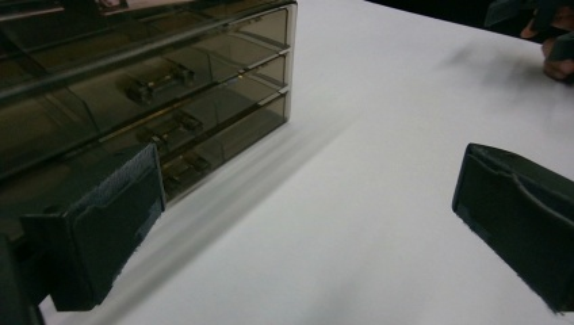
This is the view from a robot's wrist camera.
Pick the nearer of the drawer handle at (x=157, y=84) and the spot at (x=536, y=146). the drawer handle at (x=157, y=84)
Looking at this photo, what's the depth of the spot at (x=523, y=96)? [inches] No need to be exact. about 13 inches
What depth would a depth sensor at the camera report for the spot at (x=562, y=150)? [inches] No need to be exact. about 11 inches
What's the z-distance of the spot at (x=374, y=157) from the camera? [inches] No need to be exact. about 10 inches
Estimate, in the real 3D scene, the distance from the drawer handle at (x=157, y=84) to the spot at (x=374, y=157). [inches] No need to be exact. about 7 inches
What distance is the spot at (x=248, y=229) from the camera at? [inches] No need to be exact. about 8 inches
